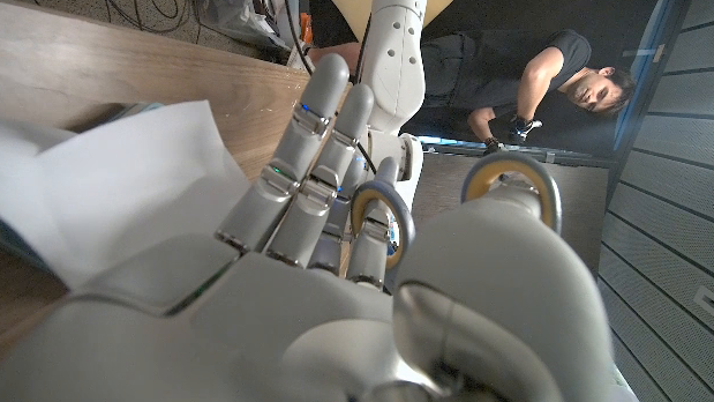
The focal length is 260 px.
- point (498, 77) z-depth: 138 cm
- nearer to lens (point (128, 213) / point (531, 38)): Point (128, 213)
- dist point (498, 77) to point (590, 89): 40 cm
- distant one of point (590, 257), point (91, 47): Point (590, 257)
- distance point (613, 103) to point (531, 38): 50 cm
